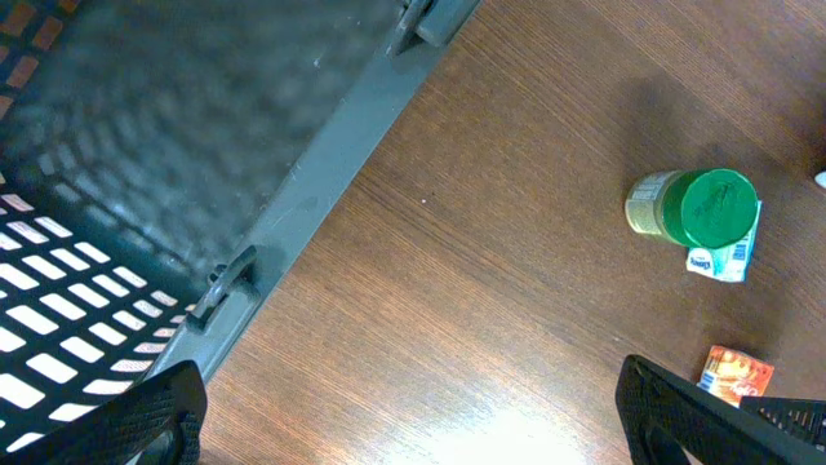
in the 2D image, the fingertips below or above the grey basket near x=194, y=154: below
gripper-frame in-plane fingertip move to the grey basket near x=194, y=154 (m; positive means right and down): (-0.190, 0.025)
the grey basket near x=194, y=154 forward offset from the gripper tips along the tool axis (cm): 28.1
